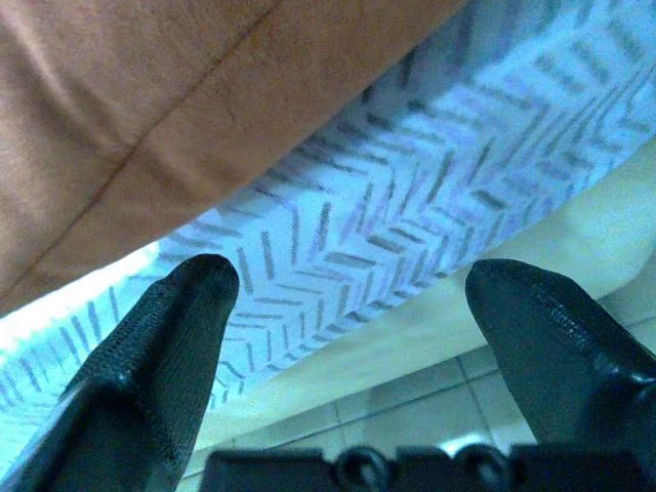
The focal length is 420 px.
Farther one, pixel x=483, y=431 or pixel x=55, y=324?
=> Pixel x=483, y=431.
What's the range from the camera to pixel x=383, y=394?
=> Approx. 22.5 inches.
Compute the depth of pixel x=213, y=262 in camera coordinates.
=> Approx. 3.7 inches.
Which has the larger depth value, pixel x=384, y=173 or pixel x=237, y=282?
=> Pixel x=384, y=173.
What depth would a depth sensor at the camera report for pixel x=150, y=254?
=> Approx. 6.6 inches.
